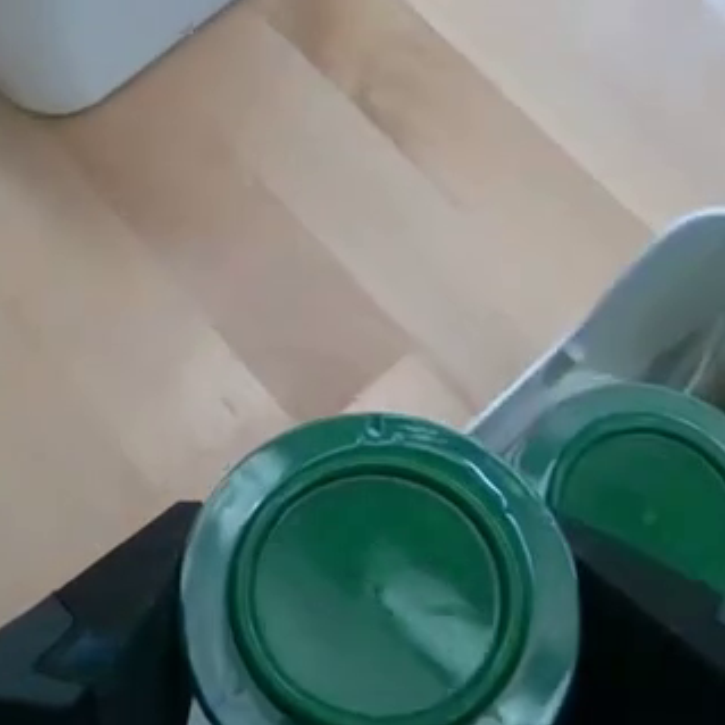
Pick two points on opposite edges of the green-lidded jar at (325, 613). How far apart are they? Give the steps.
Physical span ≈ 4.2 cm
Endpoints: (180, 613), (578, 613)
Span in pixels = 578 - 180 = 398 px
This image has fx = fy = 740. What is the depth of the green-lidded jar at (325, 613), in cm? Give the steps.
Distance from the camera = focal length * physical span / span in pixels = 740 * 4.2 / 398 = 7.8 cm
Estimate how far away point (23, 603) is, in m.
0.21
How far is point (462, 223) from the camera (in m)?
0.25
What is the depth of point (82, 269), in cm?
23.8
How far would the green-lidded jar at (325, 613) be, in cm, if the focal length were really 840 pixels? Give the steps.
Distance from the camera = focal length * physical span / span in pixels = 840 * 4.2 / 398 = 8.9 cm
